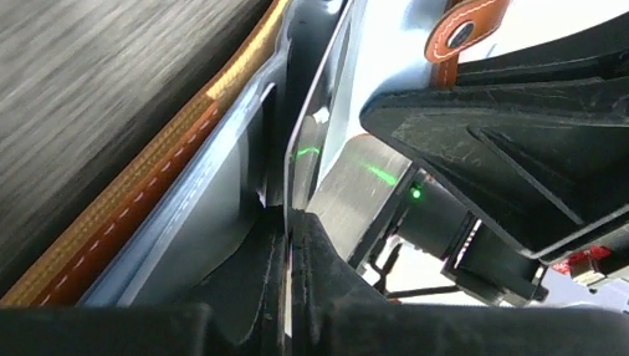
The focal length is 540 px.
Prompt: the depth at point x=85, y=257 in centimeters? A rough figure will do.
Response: Around 8 centimeters.

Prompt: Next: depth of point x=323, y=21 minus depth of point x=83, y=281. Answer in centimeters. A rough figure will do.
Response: by 3 centimeters

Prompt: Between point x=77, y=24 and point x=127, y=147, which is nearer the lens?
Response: Point x=77, y=24 is closer to the camera.

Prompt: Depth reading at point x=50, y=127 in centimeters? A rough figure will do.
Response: I'd estimate 6 centimeters.

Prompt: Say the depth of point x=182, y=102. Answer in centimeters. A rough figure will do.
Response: Close to 9 centimeters.

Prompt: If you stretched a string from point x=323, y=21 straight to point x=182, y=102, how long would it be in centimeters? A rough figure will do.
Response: My estimate is 4 centimeters.

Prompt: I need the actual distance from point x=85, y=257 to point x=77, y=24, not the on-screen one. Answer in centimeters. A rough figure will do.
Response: Approximately 3 centimeters.

